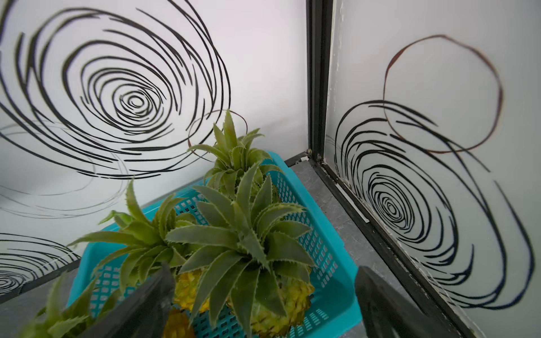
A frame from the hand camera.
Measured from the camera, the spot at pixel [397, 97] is 24.1 cm away.
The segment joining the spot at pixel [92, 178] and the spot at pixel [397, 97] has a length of 50.8 cm.
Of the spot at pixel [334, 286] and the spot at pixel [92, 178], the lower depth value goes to the spot at pixel [334, 286].
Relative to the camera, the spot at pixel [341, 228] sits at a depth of 34.7 cm.
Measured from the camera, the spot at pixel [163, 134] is 34.3 cm away.
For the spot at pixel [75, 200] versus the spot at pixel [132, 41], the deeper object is the spot at pixel [75, 200].
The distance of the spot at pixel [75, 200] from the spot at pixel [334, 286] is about 47.5 cm.
